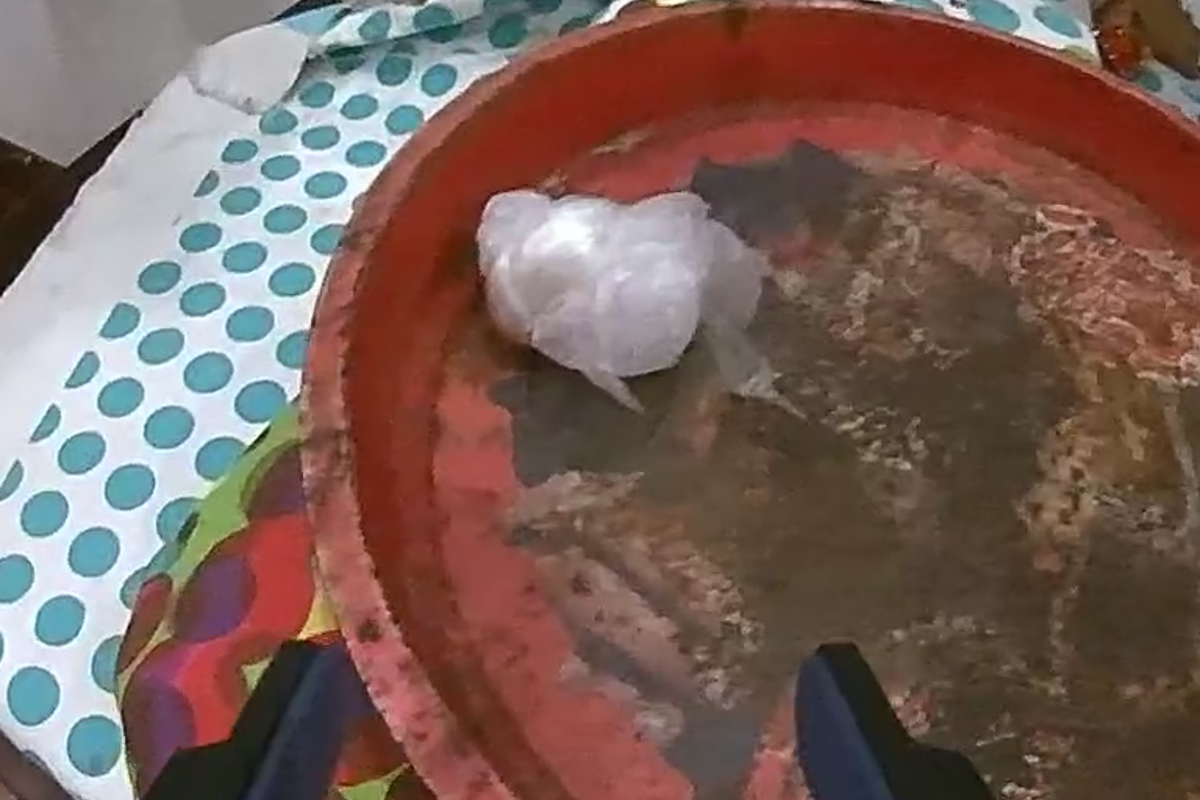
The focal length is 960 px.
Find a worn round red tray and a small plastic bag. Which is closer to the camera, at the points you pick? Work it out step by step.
Worn round red tray: at (1089, 446), depth: about 23.7 cm
Small plastic bag: at (611, 291), depth: about 21.4 cm
Compare the depths: 21.4 < 23.7
Closer to the camera: small plastic bag
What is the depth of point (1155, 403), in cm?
24.7
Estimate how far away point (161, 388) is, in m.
0.426
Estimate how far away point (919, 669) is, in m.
0.196
